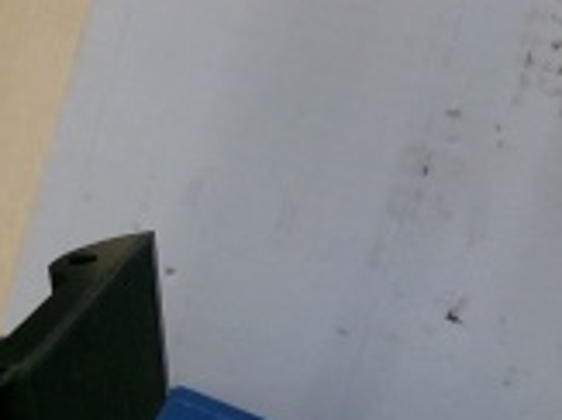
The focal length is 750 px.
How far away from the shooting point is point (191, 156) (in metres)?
0.420

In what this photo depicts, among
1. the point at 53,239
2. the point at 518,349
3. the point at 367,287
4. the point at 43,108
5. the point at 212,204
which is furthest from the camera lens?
the point at 43,108

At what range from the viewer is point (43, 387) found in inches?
2.97

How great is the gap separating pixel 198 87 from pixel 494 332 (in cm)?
20.6

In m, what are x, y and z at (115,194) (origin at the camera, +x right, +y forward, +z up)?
(-0.091, 0.432, 0.008)

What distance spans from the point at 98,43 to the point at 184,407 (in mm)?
209

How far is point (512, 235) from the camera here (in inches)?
14.42

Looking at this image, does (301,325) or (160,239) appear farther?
(160,239)

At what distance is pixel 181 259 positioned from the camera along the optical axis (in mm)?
419

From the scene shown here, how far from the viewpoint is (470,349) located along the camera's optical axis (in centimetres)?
36.9

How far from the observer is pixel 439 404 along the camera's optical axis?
0.373 m

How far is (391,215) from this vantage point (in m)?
0.385

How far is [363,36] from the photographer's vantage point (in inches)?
15.55

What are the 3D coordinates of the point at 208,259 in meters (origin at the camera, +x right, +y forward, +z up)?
(-0.038, 0.414, -0.028)

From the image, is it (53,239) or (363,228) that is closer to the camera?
(363,228)

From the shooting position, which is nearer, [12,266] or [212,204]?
[212,204]

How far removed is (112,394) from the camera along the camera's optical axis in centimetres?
9.1

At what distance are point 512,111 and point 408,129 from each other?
53 mm

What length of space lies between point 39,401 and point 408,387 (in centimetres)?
32.5

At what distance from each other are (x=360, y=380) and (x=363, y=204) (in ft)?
0.302

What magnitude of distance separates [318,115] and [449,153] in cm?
7.2

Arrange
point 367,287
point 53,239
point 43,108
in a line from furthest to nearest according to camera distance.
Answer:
point 43,108 → point 53,239 → point 367,287

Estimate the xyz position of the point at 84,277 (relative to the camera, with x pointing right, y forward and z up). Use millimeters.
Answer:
(-23, 93, -8)
